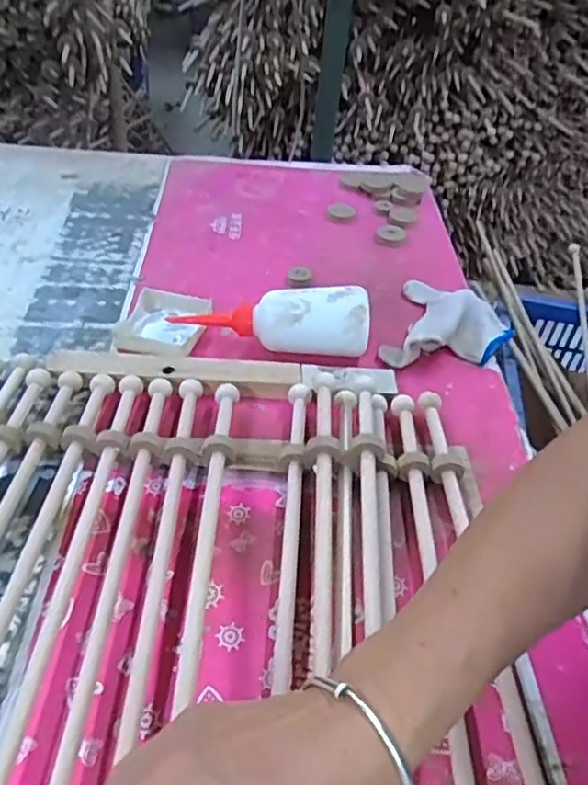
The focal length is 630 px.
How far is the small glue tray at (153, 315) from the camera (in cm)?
57.2
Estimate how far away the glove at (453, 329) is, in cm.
58.7
